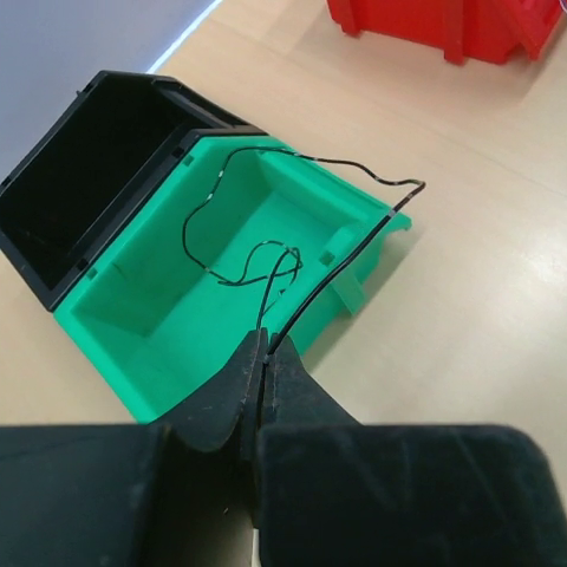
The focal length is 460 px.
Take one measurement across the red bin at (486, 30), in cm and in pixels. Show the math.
Actual size ≈ 15.3 cm
Edges: (344, 31), (552, 31)
Size in the image = 552 - 344 = 208 px
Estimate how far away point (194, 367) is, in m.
0.313
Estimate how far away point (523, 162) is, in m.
0.291
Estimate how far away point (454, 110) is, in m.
0.319
